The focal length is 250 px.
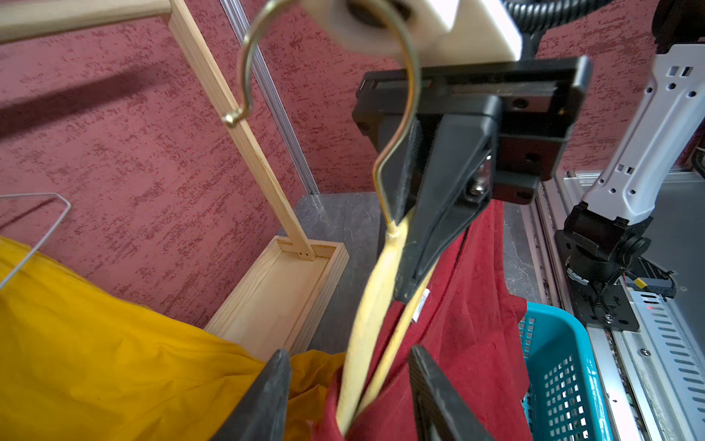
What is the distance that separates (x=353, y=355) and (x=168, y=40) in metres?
0.710

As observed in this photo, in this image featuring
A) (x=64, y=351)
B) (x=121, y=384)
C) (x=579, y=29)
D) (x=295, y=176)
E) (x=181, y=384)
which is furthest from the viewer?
(x=295, y=176)

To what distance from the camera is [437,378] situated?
7.5 centimetres

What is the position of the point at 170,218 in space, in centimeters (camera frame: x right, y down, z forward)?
(-39.0, -0.1, 53.7)

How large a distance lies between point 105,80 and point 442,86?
0.603 metres

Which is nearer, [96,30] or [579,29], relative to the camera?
[96,30]

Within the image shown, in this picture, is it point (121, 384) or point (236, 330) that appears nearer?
point (121, 384)

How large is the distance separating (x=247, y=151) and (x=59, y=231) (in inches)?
12.29

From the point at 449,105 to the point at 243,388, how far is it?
482 mm

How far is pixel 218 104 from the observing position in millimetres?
451

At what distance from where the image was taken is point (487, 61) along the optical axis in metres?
0.104

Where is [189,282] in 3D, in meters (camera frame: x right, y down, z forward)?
(-0.374, 0.138, 0.577)

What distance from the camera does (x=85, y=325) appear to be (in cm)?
34.3

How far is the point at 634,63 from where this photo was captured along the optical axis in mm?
488

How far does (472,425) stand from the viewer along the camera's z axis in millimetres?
60

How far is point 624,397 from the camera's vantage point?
33.1 centimetres

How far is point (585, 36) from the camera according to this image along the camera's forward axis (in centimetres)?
48.7
